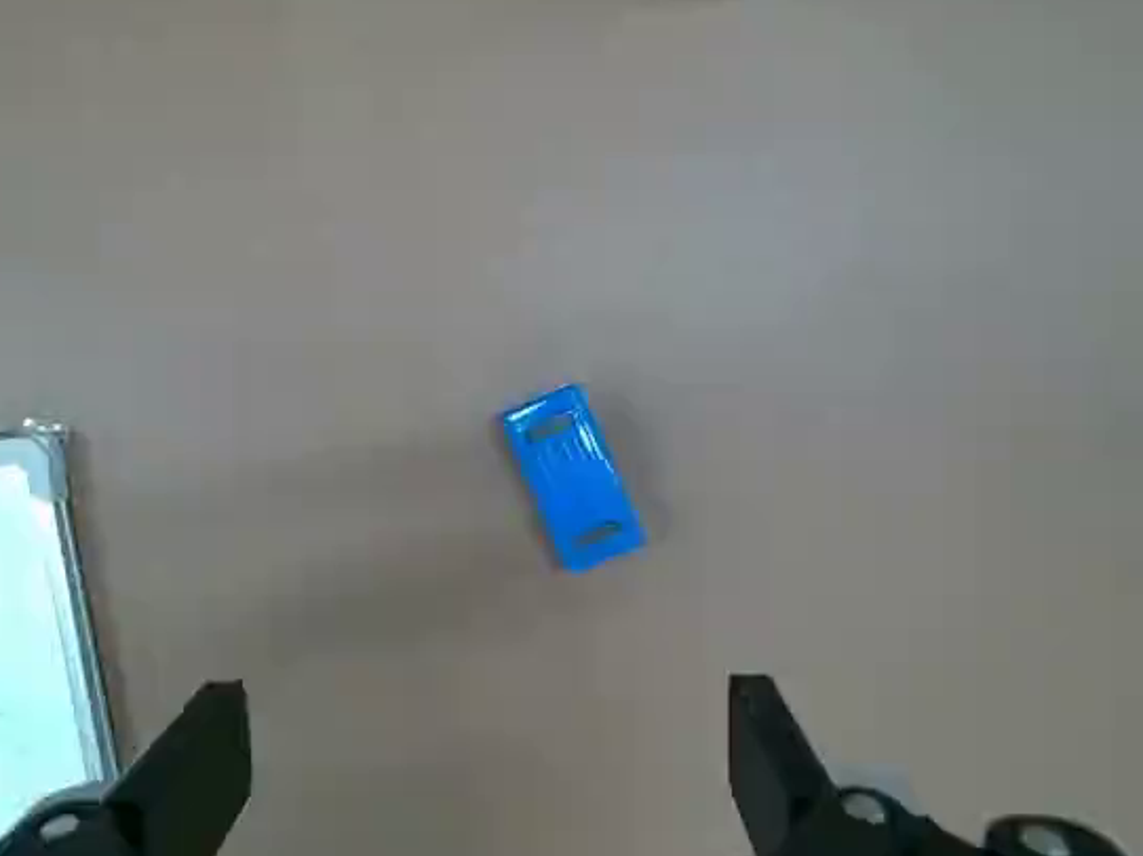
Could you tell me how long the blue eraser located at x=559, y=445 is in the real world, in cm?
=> 10.7 centimeters
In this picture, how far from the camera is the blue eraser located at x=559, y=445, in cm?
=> 49.1 centimeters
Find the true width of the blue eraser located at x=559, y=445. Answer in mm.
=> 52 millimeters
